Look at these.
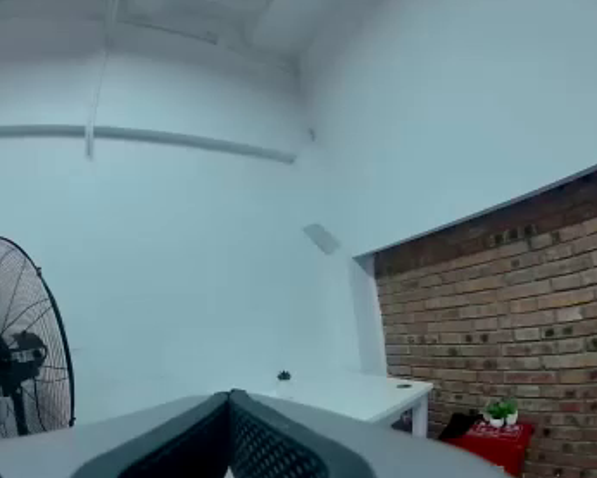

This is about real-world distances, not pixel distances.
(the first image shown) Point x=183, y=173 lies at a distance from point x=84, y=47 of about 108cm.
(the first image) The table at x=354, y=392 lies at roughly 103cm from the camera.
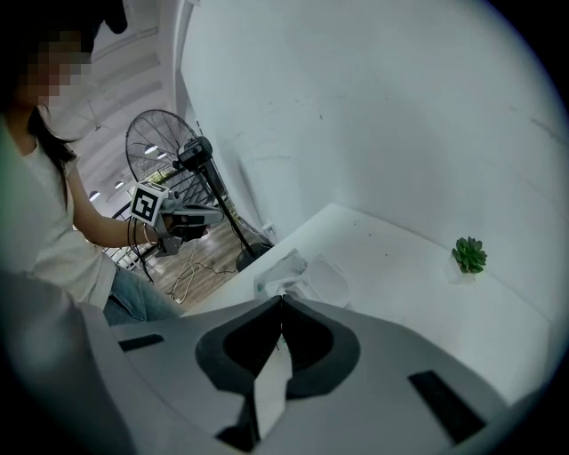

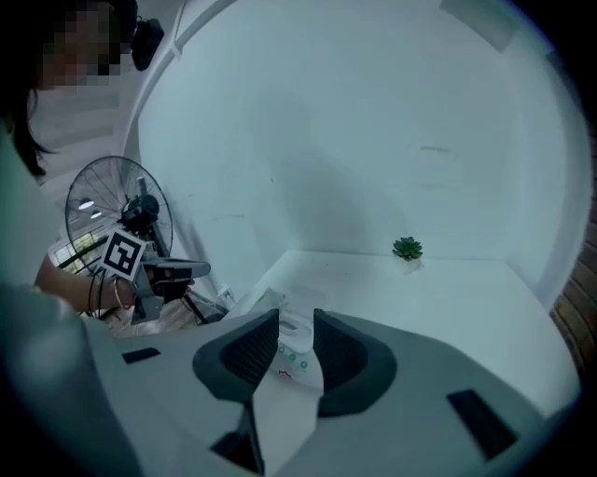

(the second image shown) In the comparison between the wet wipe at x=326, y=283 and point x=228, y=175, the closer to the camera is the wet wipe at x=326, y=283.
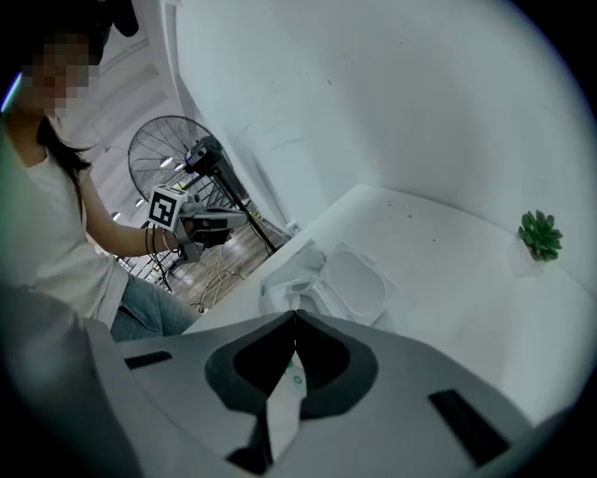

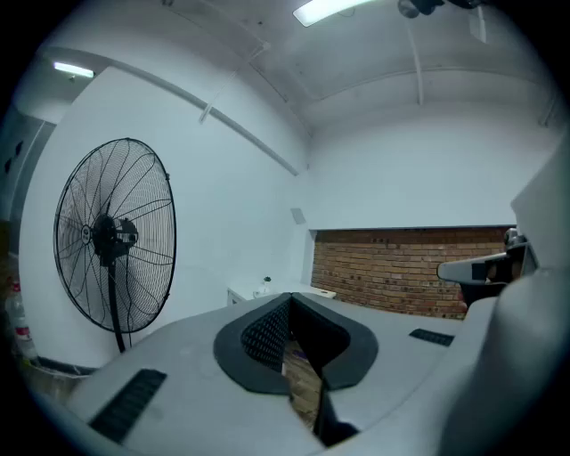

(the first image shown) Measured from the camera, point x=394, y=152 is 131cm away.
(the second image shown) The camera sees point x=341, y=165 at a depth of 32cm.
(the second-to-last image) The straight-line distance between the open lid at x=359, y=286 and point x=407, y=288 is 7cm.
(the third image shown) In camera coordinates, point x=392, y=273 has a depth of 31cm.
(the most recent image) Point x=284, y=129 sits 143cm from the camera.
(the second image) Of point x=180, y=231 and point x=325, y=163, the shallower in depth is point x=180, y=231.
